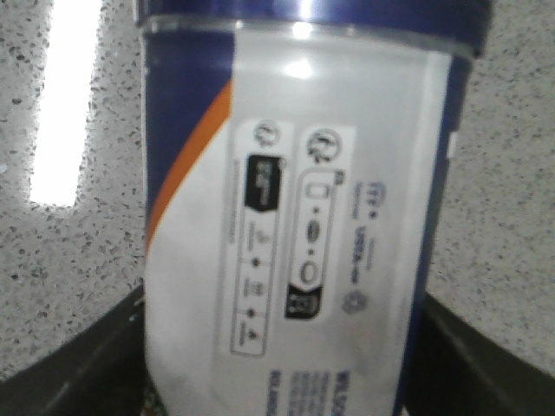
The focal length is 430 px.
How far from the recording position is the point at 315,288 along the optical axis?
0.07m

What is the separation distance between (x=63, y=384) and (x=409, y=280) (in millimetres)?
60

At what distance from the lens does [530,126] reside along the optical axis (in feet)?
0.77

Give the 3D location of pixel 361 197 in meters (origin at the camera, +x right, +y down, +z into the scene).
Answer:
(0.015, 0.000, 0.074)

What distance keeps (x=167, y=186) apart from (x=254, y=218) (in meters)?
0.02

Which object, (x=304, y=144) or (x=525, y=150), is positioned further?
(x=525, y=150)

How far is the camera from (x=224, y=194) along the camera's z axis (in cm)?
7.5

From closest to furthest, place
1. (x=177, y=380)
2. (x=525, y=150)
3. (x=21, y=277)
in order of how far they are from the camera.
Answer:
(x=177, y=380) < (x=21, y=277) < (x=525, y=150)

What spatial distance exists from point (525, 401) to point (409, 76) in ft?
0.17

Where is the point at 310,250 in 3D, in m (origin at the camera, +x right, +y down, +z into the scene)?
(0.006, 0.009, 0.075)

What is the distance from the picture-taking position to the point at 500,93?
0.23 metres

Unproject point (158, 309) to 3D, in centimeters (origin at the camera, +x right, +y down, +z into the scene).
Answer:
(-2.3, 2.2, 8.3)

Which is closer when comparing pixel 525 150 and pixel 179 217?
pixel 179 217

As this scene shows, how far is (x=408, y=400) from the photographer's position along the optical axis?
62 mm

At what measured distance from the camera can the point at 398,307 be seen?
0.262 ft

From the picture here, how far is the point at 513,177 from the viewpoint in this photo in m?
0.23

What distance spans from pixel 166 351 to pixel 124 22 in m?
0.15

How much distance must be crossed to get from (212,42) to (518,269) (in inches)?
9.12

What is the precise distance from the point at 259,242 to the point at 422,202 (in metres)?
0.03

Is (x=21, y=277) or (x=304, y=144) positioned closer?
(x=304, y=144)

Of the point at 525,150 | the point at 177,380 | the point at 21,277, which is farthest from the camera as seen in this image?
the point at 525,150

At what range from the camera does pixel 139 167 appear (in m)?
0.18

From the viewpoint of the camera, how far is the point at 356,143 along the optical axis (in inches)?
2.81
